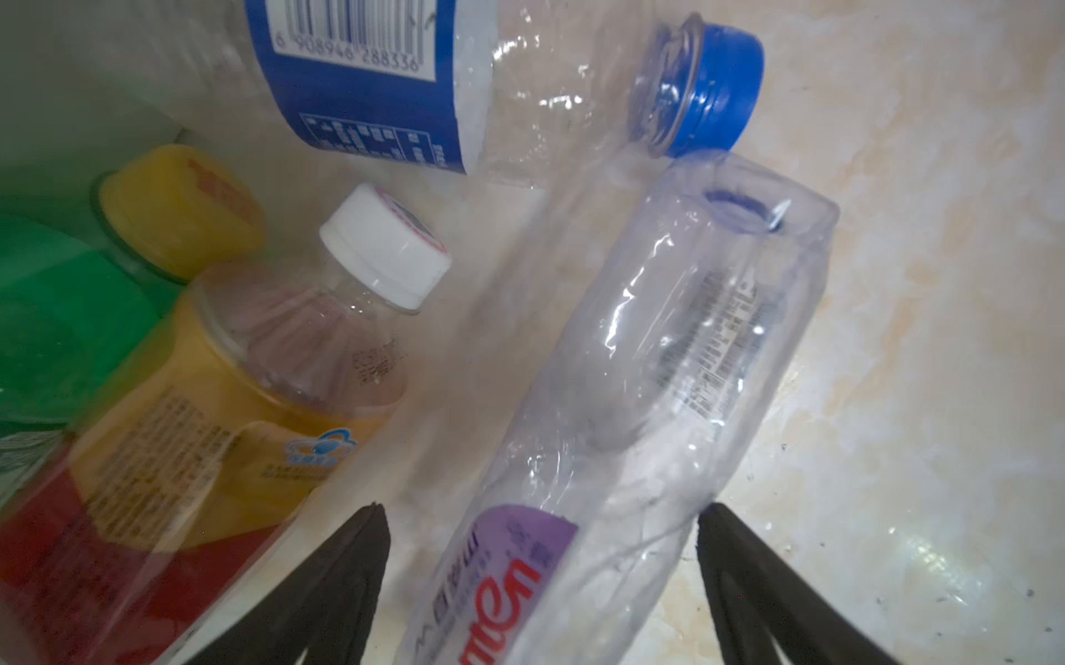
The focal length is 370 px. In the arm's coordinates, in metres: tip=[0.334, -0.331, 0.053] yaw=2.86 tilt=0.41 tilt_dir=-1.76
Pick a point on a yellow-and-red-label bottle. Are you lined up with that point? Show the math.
Yellow-and-red-label bottle: at (231, 403)
Spot straight below the gripper: (535, 531)
Gap right in the image ~ -0.063 m
Gap up in the image ~ 0.035 m
Image right, in the arm's axes = (cos(yaw), sin(yaw)) = (cos(2.86), sin(2.86)) = (-0.961, 0.278)
Image up, in the arm's axes = (-sin(yaw), cos(yaw)) = (-0.278, -0.961)
Move = gap right * image right + gap up * image up = -0.063 * (-0.961, 0.278) + 0.035 * (-0.278, -0.961) = (0.051, -0.051) m
New position = tip + move = (0.334, -0.331) + (0.051, -0.051) = (0.385, -0.382) m
Length of the move = sqrt(0.051**2 + (-0.051)**2) = 0.072 m
Lined up (within 0.02 m)? 0.072 >= 0.02, so no
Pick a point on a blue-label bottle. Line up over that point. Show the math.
Blue-label bottle: at (369, 86)
Spot straight below the gripper: (535, 531)
Gap right in the image ~ -0.035 m
Gap up in the image ~ 0.097 m
Image right, in the arm's axes = (cos(yaw), sin(yaw)) = (cos(2.86), sin(2.86)) = (-0.961, 0.278)
Image up, in the arm's axes = (-sin(yaw), cos(yaw)) = (-0.278, -0.961)
Move = gap right * image right + gap up * image up = -0.035 * (-0.961, 0.278) + 0.097 * (-0.278, -0.961) = (0.007, -0.103) m
New position = tip + move = (0.334, -0.331) + (0.007, -0.103) = (0.341, -0.434) m
Length of the move = sqrt(0.007**2 + (-0.103)**2) = 0.103 m
Lined up already (within 0.02 m)? 0.103 >= 0.02, so no
